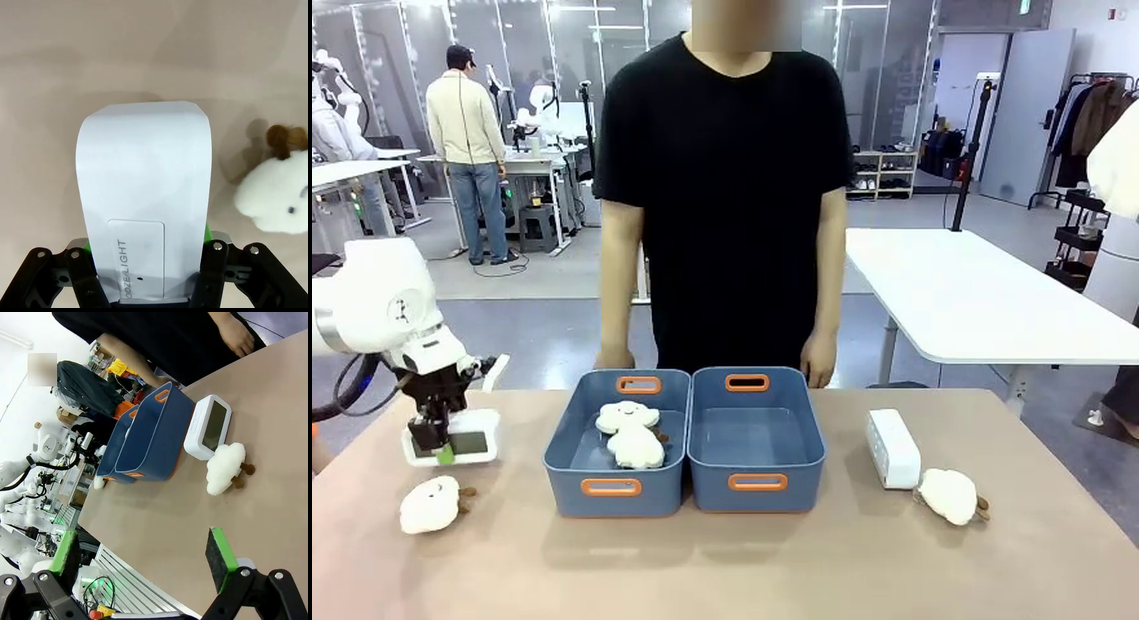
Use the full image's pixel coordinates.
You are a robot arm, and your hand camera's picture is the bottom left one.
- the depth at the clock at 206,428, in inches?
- 18.2 in
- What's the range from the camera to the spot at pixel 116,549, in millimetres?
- 691 mm
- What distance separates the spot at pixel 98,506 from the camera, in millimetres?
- 1004 mm
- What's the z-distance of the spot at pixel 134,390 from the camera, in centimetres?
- 378.2 cm
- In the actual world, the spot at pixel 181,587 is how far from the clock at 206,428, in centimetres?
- 32.0 cm
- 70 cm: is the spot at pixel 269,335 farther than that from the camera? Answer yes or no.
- yes
